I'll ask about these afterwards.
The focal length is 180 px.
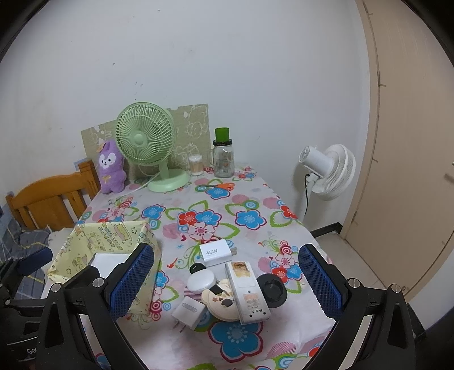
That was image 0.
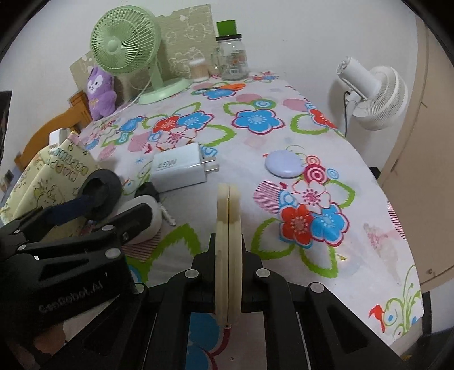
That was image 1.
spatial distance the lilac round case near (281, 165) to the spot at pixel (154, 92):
447 mm
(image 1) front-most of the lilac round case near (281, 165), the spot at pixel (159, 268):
the spot at pixel (159, 268)
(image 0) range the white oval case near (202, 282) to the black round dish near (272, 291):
120 mm
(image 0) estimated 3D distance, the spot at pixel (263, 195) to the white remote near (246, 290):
345 mm
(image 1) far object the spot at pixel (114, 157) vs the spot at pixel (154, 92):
the spot at pixel (154, 92)
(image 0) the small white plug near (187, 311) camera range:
221 mm
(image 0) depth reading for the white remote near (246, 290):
244 mm
